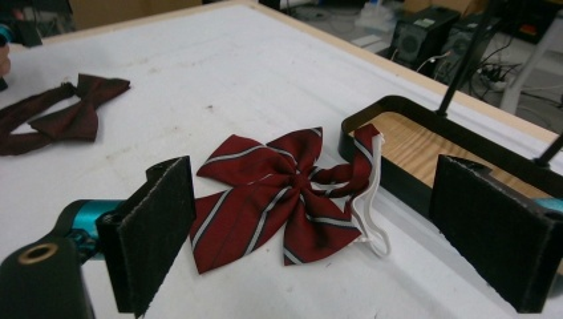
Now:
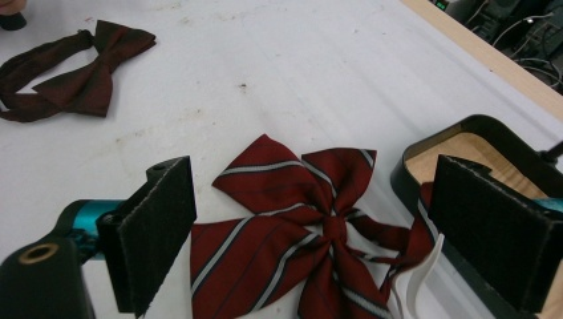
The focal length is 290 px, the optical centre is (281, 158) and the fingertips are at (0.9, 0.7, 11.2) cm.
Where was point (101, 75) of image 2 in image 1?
[88, 110]
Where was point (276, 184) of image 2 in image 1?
[250, 163]
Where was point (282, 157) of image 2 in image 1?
[250, 145]
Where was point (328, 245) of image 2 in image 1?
[298, 194]
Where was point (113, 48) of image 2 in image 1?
[96, 90]
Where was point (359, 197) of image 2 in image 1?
[315, 158]
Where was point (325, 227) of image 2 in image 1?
[294, 182]
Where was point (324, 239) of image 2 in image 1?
[294, 190]
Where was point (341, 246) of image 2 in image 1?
[309, 191]
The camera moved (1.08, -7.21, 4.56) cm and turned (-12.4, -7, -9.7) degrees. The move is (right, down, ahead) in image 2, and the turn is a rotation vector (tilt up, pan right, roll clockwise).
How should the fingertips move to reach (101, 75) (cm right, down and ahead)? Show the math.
In image 1: (88, 110)
Lens distortion: small
Without the rotation = (88, 110) rotated by (12.4, 7, 9.7) degrees = (140, 18)
Disparity in y = 18 − 75 = -57 px
Pixels from centre = 18 − 158 = -140 px
Depth = (focal length × move down − pixels from centre × move ahead) ÷ disparity = (290 × (-7.21) − (-140) × 4.56) ÷ (-57) = (-2090.9 − (-638.4)) ÷ (-57) = -1452.5 ÷ (-57) = 25.5 cm
Right of the camera ≈ -16.0 cm
Down from the camera ≈ -7.4 cm
From the fingertips = (right, down, depth) − fingertips = (-16.0, -7.4, 25.5) − (0.9, 0.7, 11.2) = (-16.9, -8.1, 14.3) cm
Between the fingers? no
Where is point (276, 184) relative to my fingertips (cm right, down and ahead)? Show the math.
In image 1: (250, 163)
Lens distortion: small
Without the rotation = (250, 163) rotated by (12.4, 7, 9.7) degrees = (290, 97)
Disparity in y = 97 − 184 = -87 px
Pixels from centre = 97 − 158 = -61 px
Depth = (focal length × move down − pixels from centre × move ahead) ÷ disparity = (290 × (-7.21) − (-61) × 4.56) ÷ (-87) = (-2090.9 − (-278.16)) ÷ (-87) = -1812.74 ÷ (-87) = 20.8 cm
Right of the camera = (x − centre x) × depth ÷ focal length = (276 − 281) × 20.8 ÷ 290 = -0.4 cm
Down from the camera = (y − centre y) × depth ÷ focal length = (184 − 158) × 20.8 ÷ 290 = 1.9 cm
From the fingertips = (right, down, depth) − fingertips = (-0.4, 1.9, 20.8) − (0.9, 0.7, 11.2) = (-1.3, 1.2, 9.6) cm
Between the fingers? no
